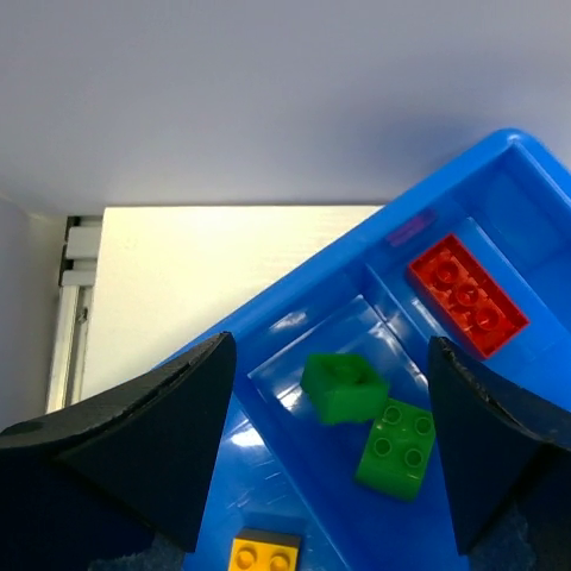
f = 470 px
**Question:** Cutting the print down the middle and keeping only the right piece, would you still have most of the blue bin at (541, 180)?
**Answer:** yes

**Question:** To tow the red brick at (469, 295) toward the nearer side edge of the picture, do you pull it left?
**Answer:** no

